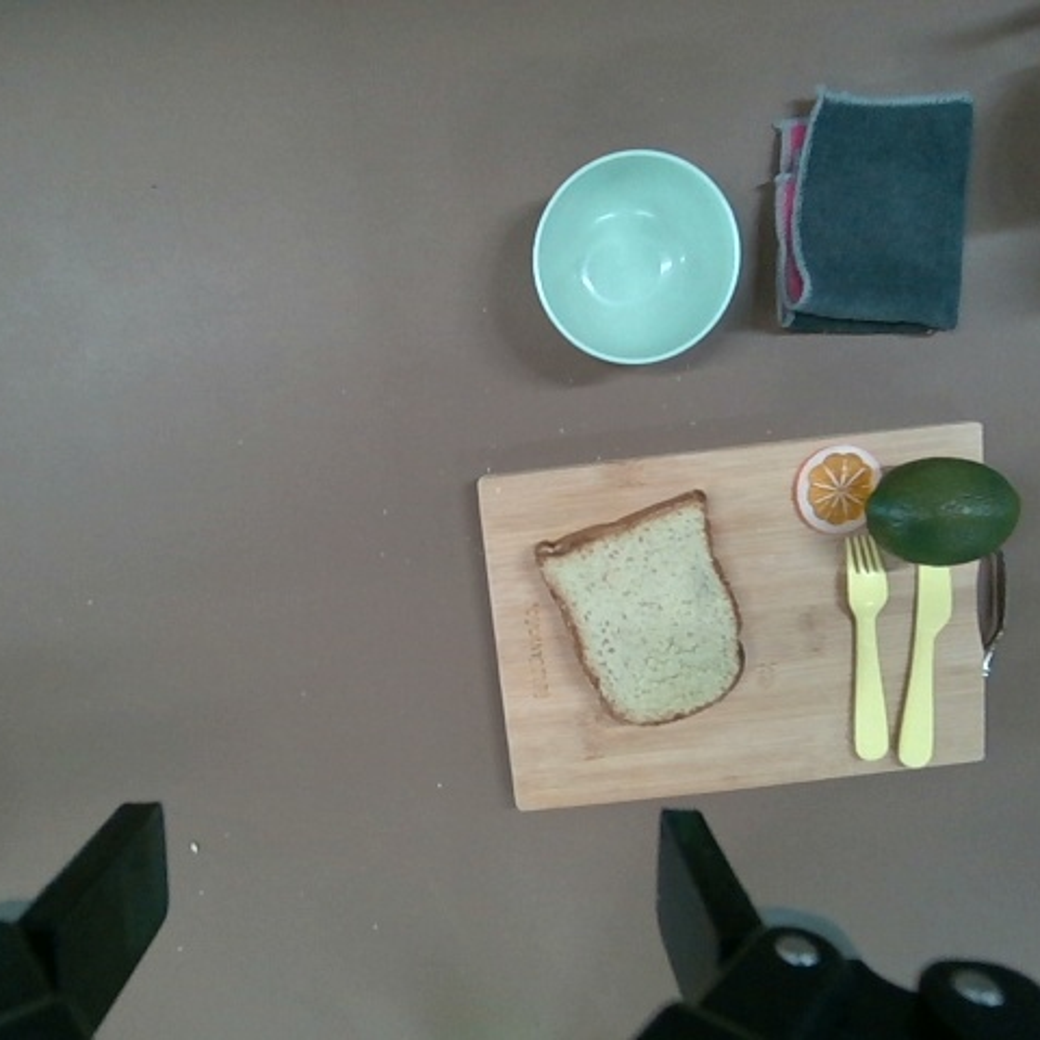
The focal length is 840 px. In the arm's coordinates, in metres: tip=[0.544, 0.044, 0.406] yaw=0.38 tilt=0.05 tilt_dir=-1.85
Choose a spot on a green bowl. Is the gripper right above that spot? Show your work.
Green bowl: pixel (635, 248)
Going straight down, the gripper lands at: (471, 519)
Gap right in the image: about 0.105 m
Gap up in the image: about 0.173 m
Image right, in the arm's axes = (cos(yaw), sin(yaw)) = (cos(0.38), sin(0.38)) = (0.929, 0.371)
Image up, in the arm's axes = (-sin(yaw), cos(yaw)) = (-0.371, 0.929)
Move = gap right * image right + gap up * image up = 0.105 * (0.929, 0.371) + 0.173 * (-0.371, 0.929) = (0.033, 0.200) m
Goal = tip + move = (0.544, 0.044) + (0.033, 0.200) = (0.577, 0.244) m
Distance to move = sqrt(0.033^2 + 0.200^2) = 0.203 m
Lined up (within 0.02 m)? 0.203 >= 0.02, so no
